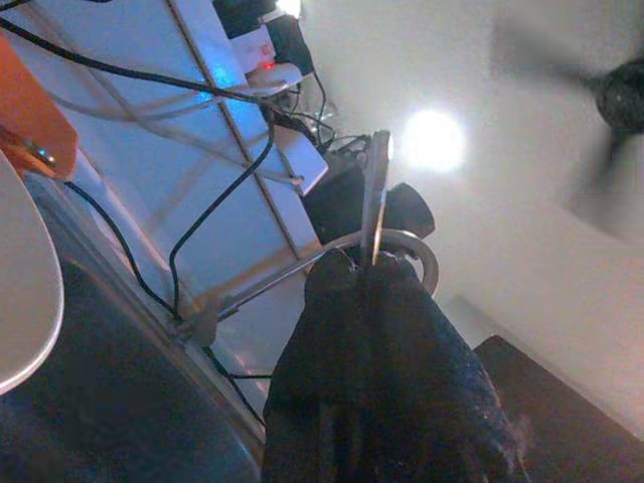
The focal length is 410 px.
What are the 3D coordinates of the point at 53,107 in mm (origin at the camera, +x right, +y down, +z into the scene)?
(-218, -110, 327)

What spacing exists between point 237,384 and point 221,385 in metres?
0.06

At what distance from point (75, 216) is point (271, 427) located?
0.43m

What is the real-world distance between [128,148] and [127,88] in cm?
6.3

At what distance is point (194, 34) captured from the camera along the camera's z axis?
406 millimetres

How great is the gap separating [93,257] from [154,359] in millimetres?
140

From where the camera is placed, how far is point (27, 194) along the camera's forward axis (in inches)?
7.13

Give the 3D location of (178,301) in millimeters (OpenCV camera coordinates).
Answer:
(-188, 73, 524)

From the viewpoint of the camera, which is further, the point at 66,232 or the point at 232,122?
the point at 232,122

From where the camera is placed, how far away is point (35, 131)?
317mm

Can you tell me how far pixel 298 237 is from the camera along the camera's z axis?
1.862 ft

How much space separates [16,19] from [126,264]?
253mm

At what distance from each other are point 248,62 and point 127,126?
14.7 cm

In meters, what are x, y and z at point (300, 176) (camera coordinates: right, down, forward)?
(-0.032, -0.082, 0.504)

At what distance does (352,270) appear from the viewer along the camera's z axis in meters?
0.09

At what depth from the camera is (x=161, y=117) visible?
1.415 ft

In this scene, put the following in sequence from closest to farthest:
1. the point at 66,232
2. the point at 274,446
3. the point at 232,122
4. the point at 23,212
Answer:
the point at 274,446 < the point at 23,212 < the point at 66,232 < the point at 232,122

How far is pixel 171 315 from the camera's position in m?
0.52

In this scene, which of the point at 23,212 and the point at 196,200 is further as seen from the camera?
the point at 196,200

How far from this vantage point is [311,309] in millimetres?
77

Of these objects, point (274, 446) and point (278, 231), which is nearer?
point (274, 446)

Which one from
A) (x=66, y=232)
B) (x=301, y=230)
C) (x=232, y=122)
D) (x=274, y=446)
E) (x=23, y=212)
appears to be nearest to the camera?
(x=274, y=446)

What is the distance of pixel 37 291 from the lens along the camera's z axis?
16.5 cm
